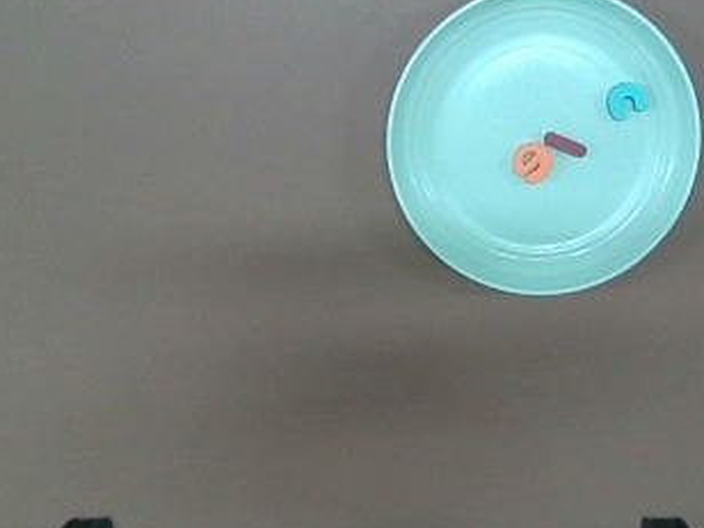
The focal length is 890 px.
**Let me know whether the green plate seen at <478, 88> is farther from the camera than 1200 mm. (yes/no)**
No

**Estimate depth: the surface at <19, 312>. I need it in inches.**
24.9

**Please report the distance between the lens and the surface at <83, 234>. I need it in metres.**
0.615

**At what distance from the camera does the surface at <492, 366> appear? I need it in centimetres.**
61.0

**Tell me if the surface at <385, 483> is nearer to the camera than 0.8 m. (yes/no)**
Yes

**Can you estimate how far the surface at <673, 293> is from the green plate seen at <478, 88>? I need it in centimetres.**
19.2

